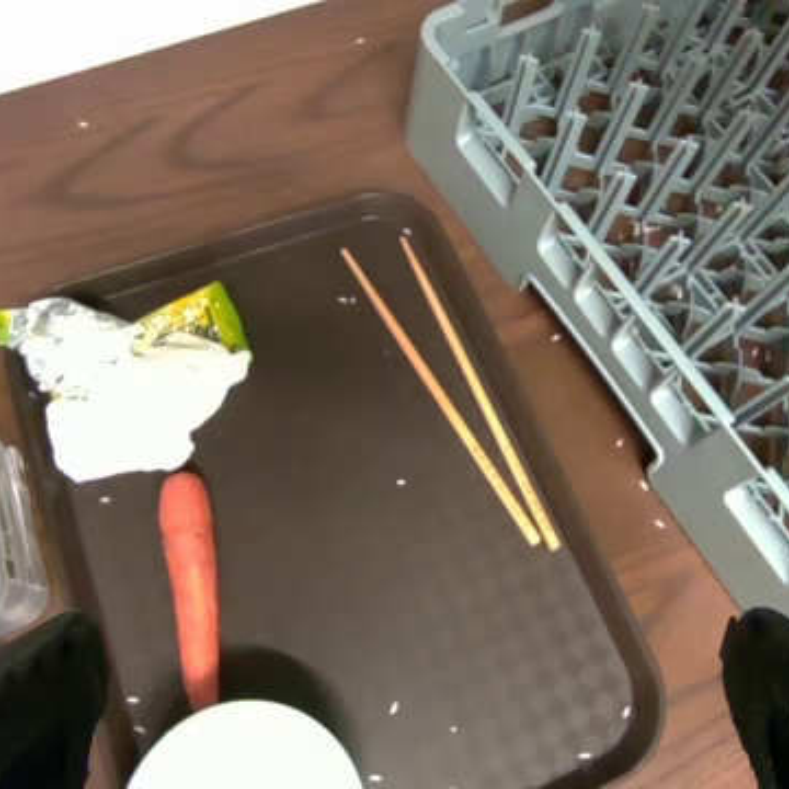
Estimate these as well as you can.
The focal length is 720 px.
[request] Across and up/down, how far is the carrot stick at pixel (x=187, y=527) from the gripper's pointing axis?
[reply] To line the gripper up with the carrot stick at pixel (x=187, y=527) in its own frame, it should move 13.2 cm to the left and 17.3 cm down.
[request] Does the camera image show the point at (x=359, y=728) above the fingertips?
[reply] No.
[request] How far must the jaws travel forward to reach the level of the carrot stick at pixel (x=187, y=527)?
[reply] Only counting the approach direction, the carrot stick at pixel (x=187, y=527) is forward of the fingertip plane by 26.0 cm.
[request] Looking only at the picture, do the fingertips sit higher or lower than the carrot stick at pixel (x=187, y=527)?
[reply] In the picture, the fingertips appear lower than the carrot stick at pixel (x=187, y=527).
